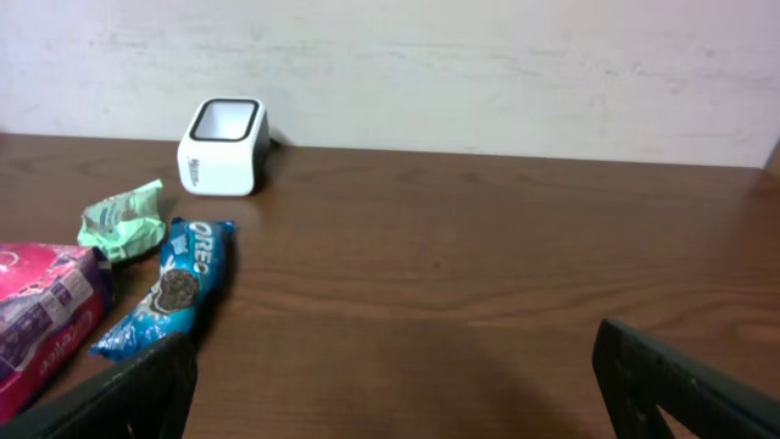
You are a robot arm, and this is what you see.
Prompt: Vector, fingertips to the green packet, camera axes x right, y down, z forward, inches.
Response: (-9.3, -1.1, 10.2)

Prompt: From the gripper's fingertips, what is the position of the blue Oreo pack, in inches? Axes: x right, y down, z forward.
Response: (-6.0, -0.2, 8.5)

